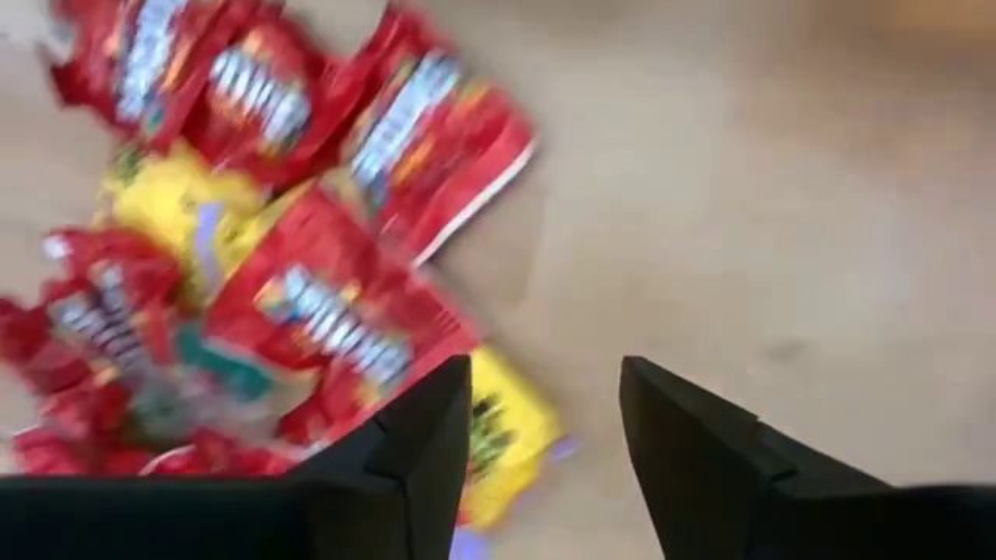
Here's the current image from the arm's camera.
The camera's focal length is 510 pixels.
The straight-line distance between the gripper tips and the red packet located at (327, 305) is 10 centimeters.
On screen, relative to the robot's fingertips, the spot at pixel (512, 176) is higher.
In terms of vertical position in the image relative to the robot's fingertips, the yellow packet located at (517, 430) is further down.
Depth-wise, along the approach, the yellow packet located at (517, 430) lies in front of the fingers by 5 centimeters.
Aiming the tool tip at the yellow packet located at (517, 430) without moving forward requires 0 centimeters left and 6 centimeters down.
